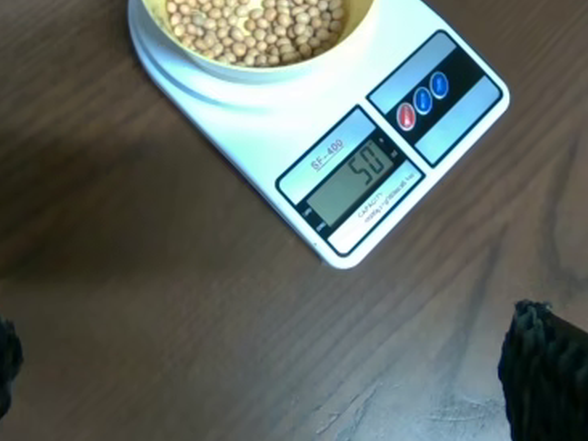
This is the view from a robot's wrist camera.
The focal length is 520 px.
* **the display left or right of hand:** Right
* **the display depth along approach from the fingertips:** 18.3 centimetres
